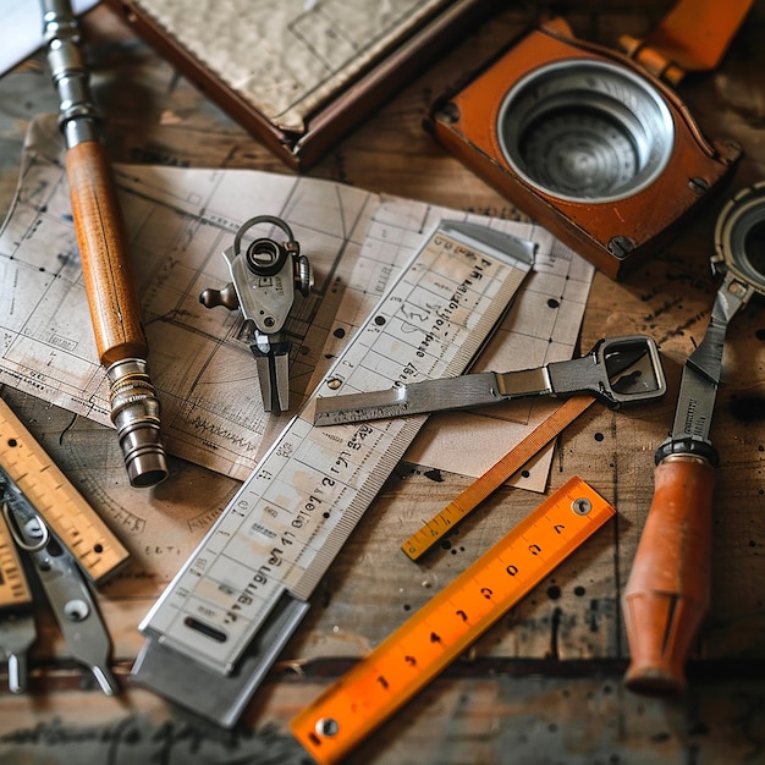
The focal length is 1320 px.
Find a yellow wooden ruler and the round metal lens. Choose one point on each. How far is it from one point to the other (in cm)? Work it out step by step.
Yellow wooden ruler: at (449, 622), depth ≈ 41.4 cm
Round metal lens: at (585, 131), depth ≈ 49.1 cm
Offset in the image plane ≈ 17.7 cm
Depth offset = 49.1 − 41.4 = 7.7 cm
Distance = √(offset in the image plane² + depth offset²) = √(17.7² + 7.7²) = 19.3 cm
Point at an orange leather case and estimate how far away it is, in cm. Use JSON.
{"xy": [583, 218], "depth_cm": 45.9}
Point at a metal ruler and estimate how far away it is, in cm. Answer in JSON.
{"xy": [320, 479], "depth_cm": 43.0}
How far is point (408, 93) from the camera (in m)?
0.504
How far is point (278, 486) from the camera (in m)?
0.428
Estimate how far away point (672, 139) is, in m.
0.467
